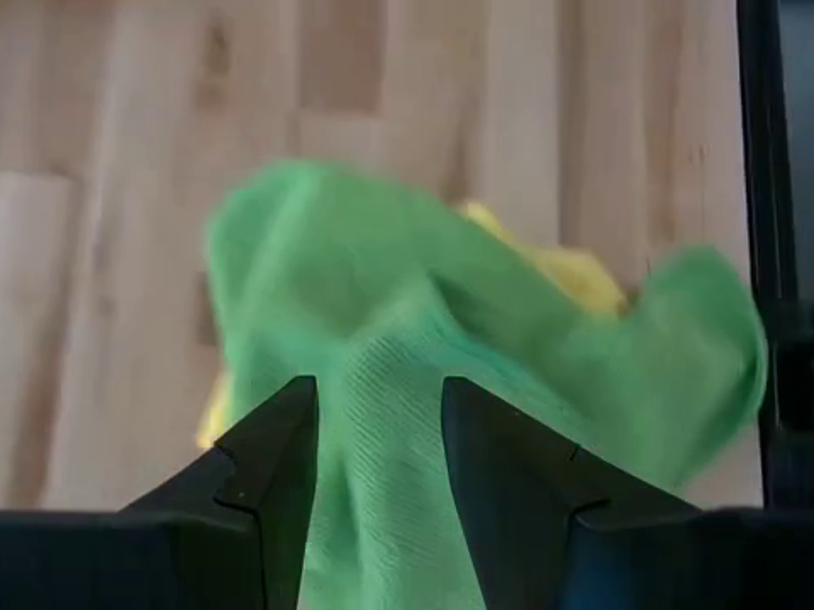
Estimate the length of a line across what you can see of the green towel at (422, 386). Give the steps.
Actual span ≈ 21.9 cm
Endpoints: (233, 386), (762, 386)
Span in the image = 762 - 233 = 529 px
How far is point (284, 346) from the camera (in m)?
0.20
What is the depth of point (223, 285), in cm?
23.1
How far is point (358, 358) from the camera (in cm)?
17.9
